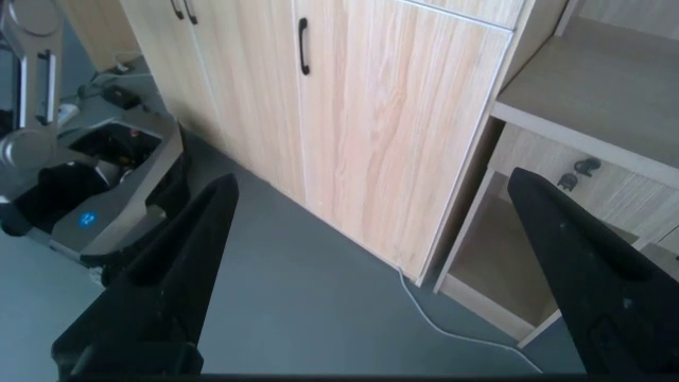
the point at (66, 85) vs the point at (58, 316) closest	The point at (58, 316).
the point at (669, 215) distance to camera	52.1 cm.
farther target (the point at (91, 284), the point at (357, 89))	The point at (91, 284).
